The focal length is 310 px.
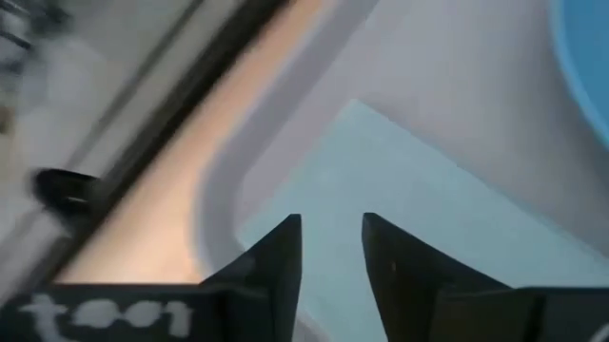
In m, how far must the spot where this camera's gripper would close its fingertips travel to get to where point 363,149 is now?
0.088

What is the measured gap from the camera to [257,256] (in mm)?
72

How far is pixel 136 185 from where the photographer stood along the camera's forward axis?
0.837ft

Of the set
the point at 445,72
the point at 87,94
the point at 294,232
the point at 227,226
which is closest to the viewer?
the point at 294,232

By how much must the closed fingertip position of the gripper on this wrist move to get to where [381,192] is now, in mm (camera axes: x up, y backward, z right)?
(8, -68, 33)

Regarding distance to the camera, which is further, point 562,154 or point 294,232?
point 562,154

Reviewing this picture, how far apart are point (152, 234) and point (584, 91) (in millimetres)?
272

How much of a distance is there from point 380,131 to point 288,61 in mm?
77

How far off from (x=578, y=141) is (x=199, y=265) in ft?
0.712

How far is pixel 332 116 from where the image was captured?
0.199 metres

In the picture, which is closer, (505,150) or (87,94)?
(505,150)

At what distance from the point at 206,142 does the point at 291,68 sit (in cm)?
8.7

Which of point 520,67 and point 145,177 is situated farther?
point 145,177

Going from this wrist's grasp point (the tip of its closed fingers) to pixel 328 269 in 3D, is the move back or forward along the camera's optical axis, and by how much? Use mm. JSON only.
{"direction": "forward", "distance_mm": 69}

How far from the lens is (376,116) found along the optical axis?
0.188m

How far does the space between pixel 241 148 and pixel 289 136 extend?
0.111 feet

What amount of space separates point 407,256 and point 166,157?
0.228 m

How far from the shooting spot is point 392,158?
0.588 ft

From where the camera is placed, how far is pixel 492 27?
17.3 centimetres

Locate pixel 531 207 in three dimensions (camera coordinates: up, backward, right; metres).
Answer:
(-0.016, -0.149, 0.110)

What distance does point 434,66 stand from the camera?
18.1 centimetres

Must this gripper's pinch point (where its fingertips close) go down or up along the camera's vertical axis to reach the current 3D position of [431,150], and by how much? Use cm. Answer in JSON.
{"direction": "up", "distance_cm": 3.2}

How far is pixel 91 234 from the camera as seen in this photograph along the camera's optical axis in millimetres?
256

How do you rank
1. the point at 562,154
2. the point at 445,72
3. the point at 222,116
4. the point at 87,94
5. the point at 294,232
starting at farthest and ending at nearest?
the point at 87,94 → the point at 222,116 → the point at 445,72 → the point at 562,154 → the point at 294,232

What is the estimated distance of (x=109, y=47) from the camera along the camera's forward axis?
5.550 feet

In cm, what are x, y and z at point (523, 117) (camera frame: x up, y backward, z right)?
(2.9, -15.8, 11.3)

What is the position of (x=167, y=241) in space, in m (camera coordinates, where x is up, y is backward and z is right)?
(-0.051, -0.232, -0.104)
